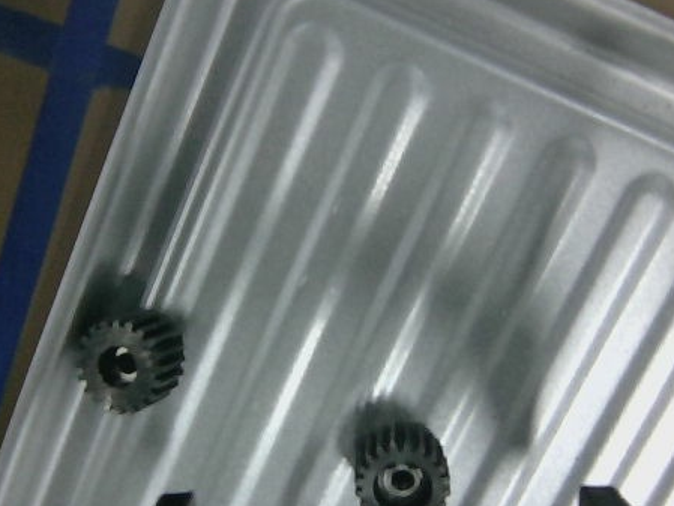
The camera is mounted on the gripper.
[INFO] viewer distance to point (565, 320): 16.0 cm
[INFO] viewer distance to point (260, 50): 15.1 cm
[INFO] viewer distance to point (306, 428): 16.7 cm
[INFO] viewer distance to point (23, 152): 15.8 cm
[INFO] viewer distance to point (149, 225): 15.7 cm
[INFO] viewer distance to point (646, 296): 15.9 cm
